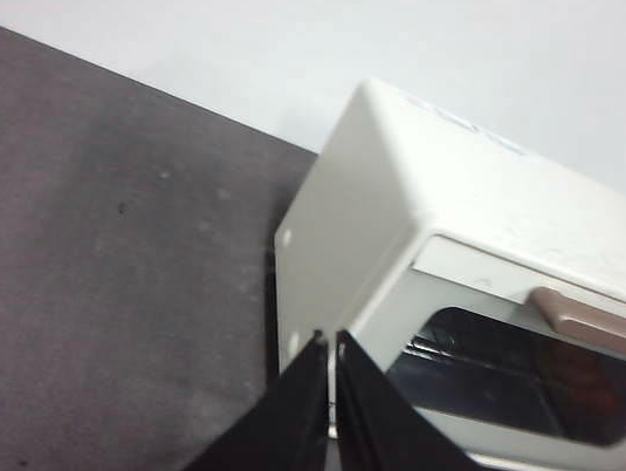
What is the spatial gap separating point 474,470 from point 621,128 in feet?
2.848

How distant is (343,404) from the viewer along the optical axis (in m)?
0.097

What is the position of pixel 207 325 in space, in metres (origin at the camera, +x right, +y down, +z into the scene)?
(-0.084, 0.071, 0.429)

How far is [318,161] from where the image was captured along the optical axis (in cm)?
45.5

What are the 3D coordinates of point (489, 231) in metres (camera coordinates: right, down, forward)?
(0.094, -0.002, 0.280)

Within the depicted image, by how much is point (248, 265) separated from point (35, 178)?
19.9 centimetres

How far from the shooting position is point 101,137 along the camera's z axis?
1.860 ft

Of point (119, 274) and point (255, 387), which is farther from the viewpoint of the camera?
point (119, 274)

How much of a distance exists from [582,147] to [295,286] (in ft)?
2.013

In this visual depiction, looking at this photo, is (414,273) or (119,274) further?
(119,274)

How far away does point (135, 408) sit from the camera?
34.6cm

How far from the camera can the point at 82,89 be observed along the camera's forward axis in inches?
24.77

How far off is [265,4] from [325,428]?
0.648m

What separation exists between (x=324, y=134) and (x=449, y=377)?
42.1 cm

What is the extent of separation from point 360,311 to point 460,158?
134mm

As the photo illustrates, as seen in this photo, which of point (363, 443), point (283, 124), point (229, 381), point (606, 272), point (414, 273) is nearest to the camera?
point (363, 443)

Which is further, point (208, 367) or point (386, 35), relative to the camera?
point (386, 35)

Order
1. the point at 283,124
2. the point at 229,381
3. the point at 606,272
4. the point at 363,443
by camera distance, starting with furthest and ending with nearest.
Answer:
the point at 283,124
the point at 229,381
the point at 606,272
the point at 363,443

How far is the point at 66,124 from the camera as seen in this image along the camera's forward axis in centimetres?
55.8

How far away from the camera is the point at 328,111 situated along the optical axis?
75.8 centimetres

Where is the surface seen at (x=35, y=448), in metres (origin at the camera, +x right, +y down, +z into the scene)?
(-0.151, 0.116, 0.301)

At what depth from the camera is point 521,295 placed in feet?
0.970

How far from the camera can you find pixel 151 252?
1.526 ft
